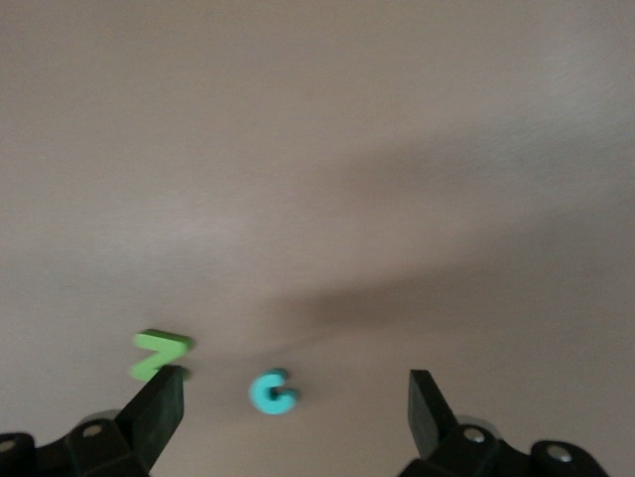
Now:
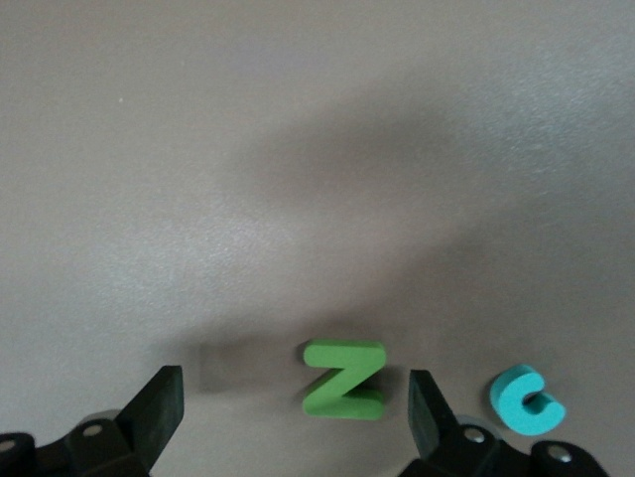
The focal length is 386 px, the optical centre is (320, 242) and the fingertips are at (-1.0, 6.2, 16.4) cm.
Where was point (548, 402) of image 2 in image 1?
[281, 395]
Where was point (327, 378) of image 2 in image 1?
[148, 356]
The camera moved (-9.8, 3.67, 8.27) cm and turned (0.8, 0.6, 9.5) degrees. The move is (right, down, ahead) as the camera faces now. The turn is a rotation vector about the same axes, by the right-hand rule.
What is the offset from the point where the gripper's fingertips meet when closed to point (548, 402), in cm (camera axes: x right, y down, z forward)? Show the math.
Same point in image 1: (281, 395)
Lens distortion: small
Corrected for the turn = (281, 395) rotated by (-0.8, -0.6, -9.5) degrees = (303, 406)
Shift in x = 303 - 548 = -245 px
Pixels from centre = 303 - 320 = -17 px
Depth = (focal length * move right - pixels from centre * move ahead) / shift = (386 * (-9.8) - (-17) * 8.27) / (-245) = (-3782.8 - (-140.59)) / (-245) = -3642.21 / (-245) = 14.9 cm
Right of the camera: about 8.9 cm
Down from the camera: about 6.3 cm
Offset = (right, down, depth) - fingertips = (8.9, 6.3, 14.9) - (-1.0, 6.2, 16.4) = (9.9, 0.1, -1.5) cm
Between the fingers? no
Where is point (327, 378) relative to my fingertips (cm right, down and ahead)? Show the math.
Same point in image 1: (148, 356)
Lens distortion: small
Corrected for the turn = (148, 356) rotated by (-0.8, -0.6, -9.5) degrees = (164, 390)
Shift in x = 164 - 327 = -163 px
Pixels from centre = 164 - 320 = -156 px
Depth = (focal length * move right - pixels from centre * move ahead) / shift = (386 * (-9.8) - (-156) * 8.27) / (-163) = (-3782.8 - (-1290.12)) / (-163) = -2492.68 / (-163) = 15.3 cm
Right of the camera = (x - centre x) * depth / focal length = (327 - 320) * 15.3 / 386 = 0.3 cm
Down from the camera = (y - centre y) * depth / focal length = (378 - 242) * 15.3 / 386 = 5.4 cm
Offset = (right, down, depth) - fingertips = (0.3, 5.4, 15.3) - (-1.0, 6.2, 16.4) = (1.3, -0.8, -1.1) cm
Between the fingers? yes
